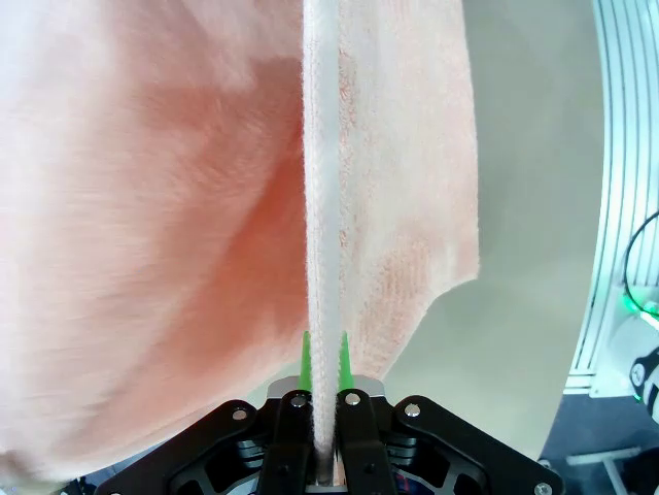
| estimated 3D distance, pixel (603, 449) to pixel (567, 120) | 1943 mm. |
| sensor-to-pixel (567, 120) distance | 386 mm. |
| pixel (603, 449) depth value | 1387 mm. |
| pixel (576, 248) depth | 423 mm. |
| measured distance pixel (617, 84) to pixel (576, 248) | 335 mm. |
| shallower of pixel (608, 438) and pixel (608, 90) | Pixel (608, 90). |
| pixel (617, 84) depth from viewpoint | 457 mm. |
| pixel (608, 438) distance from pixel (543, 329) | 1692 mm. |
